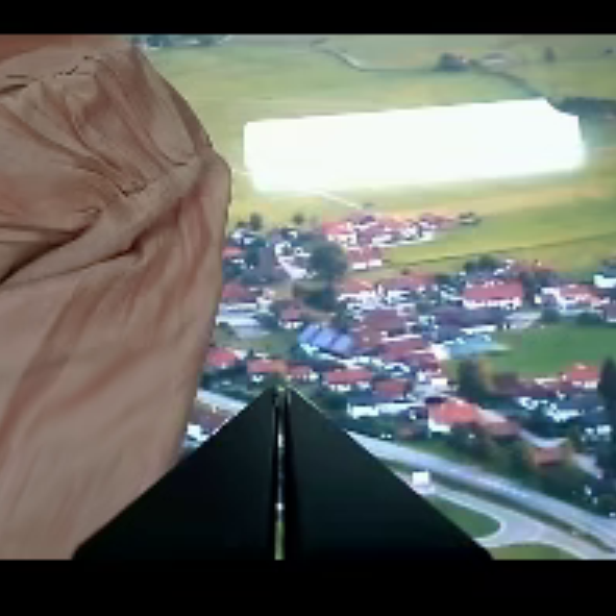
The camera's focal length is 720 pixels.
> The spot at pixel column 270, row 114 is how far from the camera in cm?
Approximately 48.3 cm.
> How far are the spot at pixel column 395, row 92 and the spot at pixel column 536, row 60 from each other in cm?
Approximately 9.0 cm.
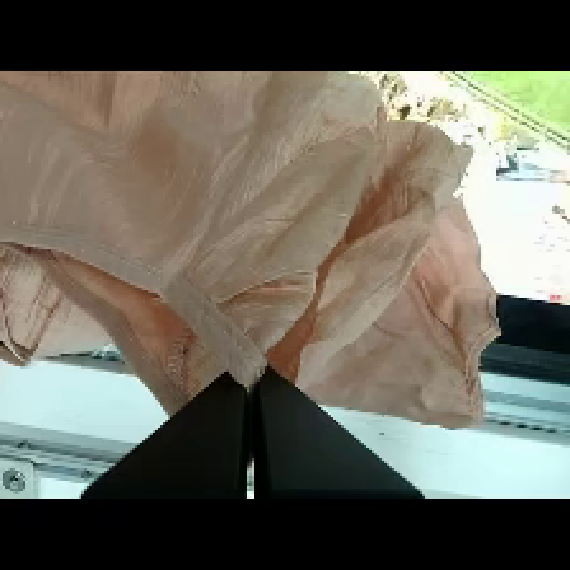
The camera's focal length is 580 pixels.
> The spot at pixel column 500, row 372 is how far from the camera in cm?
Approximately 40.8 cm.
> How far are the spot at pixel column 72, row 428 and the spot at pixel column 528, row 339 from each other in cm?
Approximately 34.4 cm.
